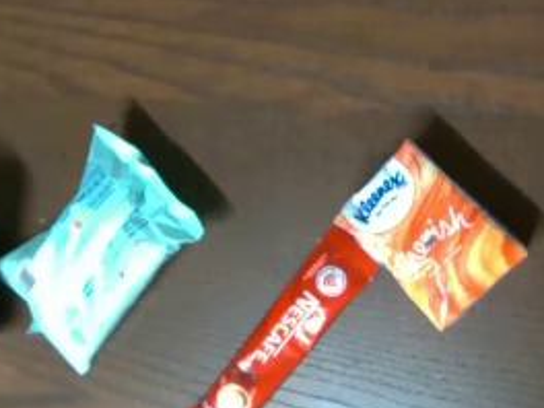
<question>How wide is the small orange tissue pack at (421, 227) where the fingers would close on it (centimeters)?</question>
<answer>It's about 4.7 centimeters across.</answer>
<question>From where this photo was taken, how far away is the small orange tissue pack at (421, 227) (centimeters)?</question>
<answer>About 29.4 centimeters from the camera.</answer>
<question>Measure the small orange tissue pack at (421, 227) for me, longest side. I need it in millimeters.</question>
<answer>Best guess, 69 millimeters.</answer>
